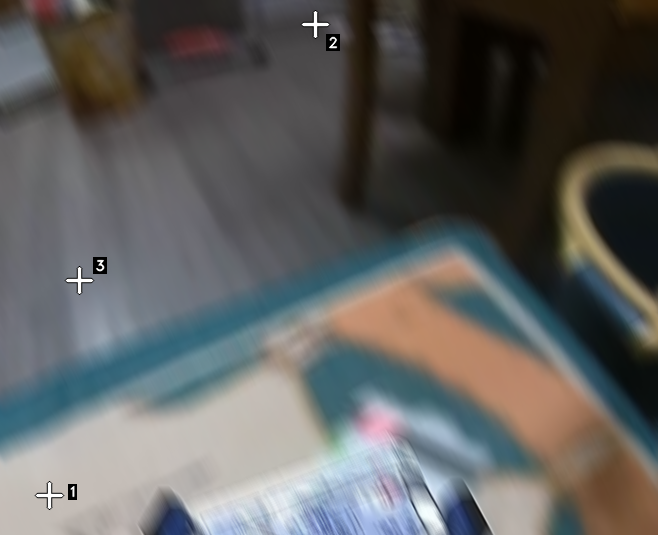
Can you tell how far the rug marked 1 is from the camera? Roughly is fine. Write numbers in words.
Two hundred twenty-eight millimetres.
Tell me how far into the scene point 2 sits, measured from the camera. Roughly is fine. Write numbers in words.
One thousand five hundred eight millimetres.
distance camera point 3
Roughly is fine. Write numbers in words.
Seven hundred seven millimetres.
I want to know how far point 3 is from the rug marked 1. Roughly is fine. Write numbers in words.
Five hundred thirty-seven millimetres.
